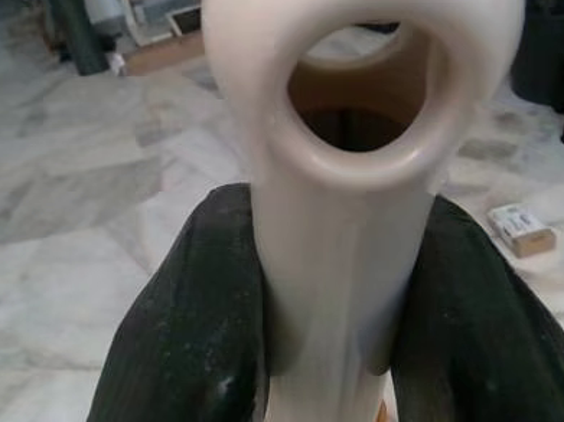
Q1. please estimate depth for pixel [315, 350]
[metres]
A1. 0.079m, roughly.

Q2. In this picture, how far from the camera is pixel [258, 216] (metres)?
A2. It's about 0.069m away.

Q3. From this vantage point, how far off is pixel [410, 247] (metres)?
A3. It's about 0.070m away.

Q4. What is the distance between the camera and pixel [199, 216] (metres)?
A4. Estimated at 0.085m.

